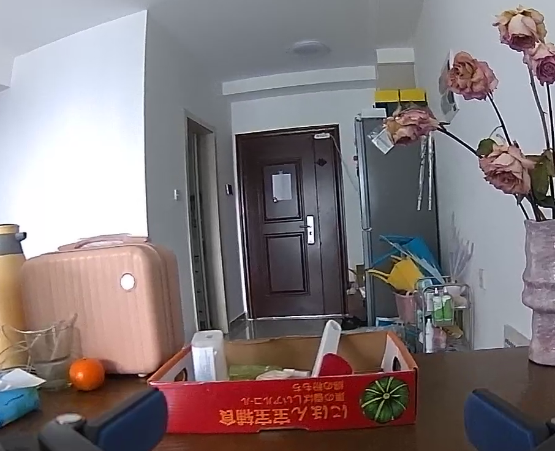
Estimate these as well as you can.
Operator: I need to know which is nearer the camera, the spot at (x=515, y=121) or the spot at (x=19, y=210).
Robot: The spot at (x=515, y=121) sits closer.
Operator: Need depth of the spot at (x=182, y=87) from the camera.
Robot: Close to 3.88 m.
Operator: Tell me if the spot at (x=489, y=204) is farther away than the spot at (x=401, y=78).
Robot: No.
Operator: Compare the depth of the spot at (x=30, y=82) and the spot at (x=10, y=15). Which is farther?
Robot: It's the spot at (x=30, y=82).
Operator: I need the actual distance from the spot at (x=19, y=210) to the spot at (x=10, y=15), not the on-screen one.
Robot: I get 1.56 m.
